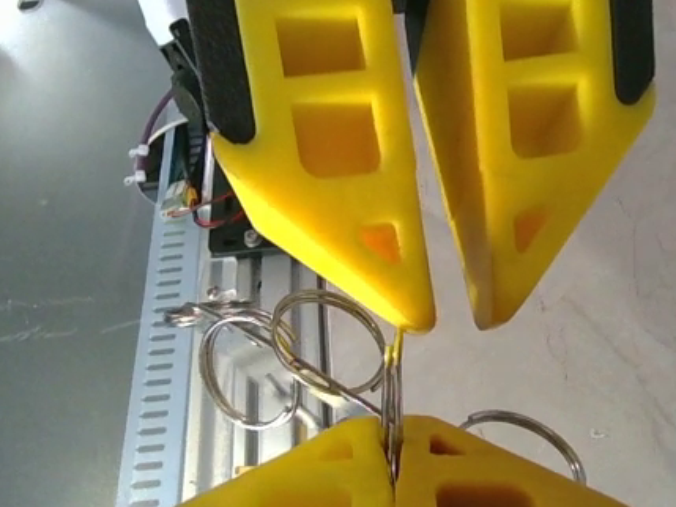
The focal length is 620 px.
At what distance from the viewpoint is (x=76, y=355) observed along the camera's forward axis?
1.489ft

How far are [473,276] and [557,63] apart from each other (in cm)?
3.3

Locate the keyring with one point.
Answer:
(304,362)

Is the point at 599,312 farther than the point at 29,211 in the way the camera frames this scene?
No

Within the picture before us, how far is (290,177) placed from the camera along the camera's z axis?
0.264 feet

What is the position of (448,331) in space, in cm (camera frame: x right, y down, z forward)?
(7.6, 5.4, 42.6)

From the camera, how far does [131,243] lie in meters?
0.497

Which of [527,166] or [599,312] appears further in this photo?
[599,312]

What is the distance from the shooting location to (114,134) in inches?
22.05

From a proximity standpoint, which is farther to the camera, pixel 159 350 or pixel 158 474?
pixel 159 350

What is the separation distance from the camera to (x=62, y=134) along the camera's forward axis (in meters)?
0.567

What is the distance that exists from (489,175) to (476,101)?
1.0cm

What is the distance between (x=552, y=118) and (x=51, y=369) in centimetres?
44.3

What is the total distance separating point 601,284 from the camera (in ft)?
1.403

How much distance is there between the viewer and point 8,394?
44.5 cm

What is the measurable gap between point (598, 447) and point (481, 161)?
351mm

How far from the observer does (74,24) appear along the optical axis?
2.120ft

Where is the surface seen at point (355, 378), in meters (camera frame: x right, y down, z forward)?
(0.012, 0.083, 0.418)
